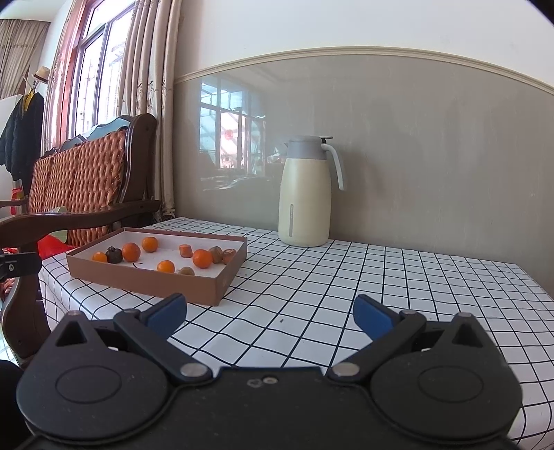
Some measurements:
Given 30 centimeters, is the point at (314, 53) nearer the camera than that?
No

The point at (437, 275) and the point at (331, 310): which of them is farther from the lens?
The point at (437, 275)

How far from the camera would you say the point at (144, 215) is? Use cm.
87.4 centimeters

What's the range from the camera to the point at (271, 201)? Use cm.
79.8 centimeters

